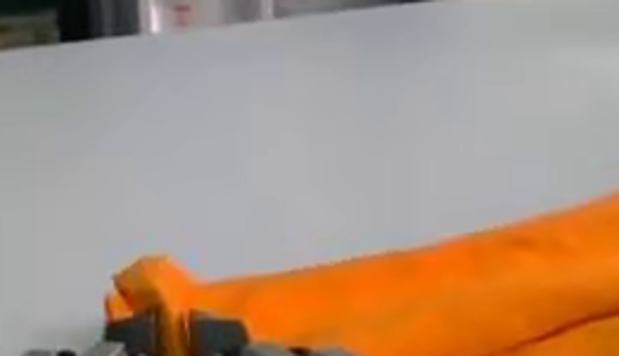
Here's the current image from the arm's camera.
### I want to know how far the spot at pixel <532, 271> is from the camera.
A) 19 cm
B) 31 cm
B)

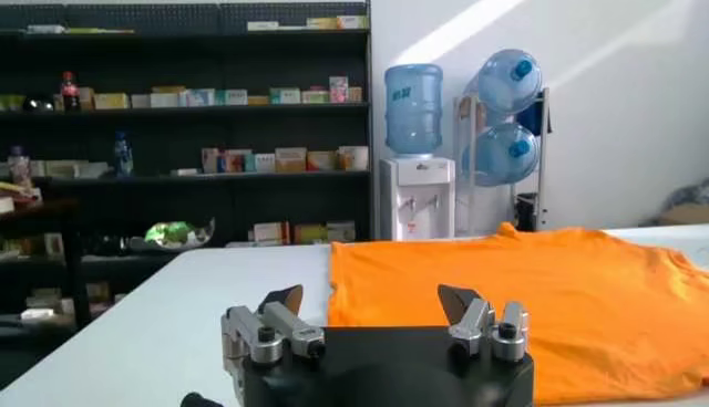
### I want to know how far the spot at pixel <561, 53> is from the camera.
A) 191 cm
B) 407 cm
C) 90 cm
A)

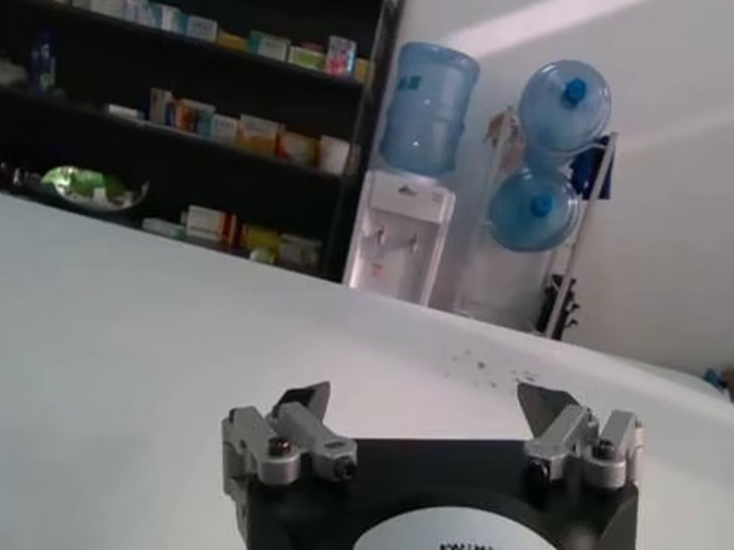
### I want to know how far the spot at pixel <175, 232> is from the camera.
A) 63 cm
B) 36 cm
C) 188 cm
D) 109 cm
C)

